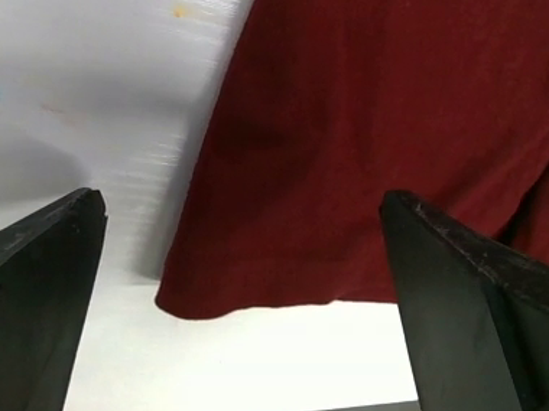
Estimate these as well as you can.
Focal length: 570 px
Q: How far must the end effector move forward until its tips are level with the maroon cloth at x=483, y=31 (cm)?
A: Approximately 5.0 cm
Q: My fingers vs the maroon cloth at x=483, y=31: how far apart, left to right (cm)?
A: Right by 7.2 cm
